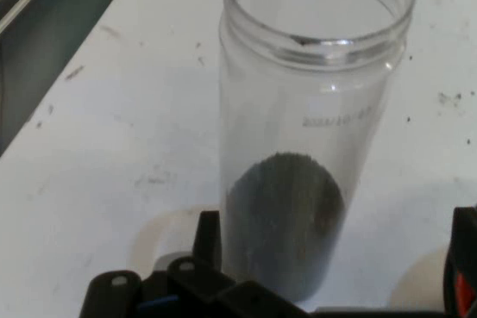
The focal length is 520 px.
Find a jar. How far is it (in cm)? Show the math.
Location: (316, 19)
Opposite edges: (221, 98), (374, 130)
Apparent size = √((374 - 221)² + (130 - 98)²) = 156 px
Physical size ≈ 5.8 cm
Distance = focal length · physical size / apparent size = 520 · 5.8 / 156 = 19.3 cm
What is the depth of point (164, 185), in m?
0.337
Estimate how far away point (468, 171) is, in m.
0.347
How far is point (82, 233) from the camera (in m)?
0.313
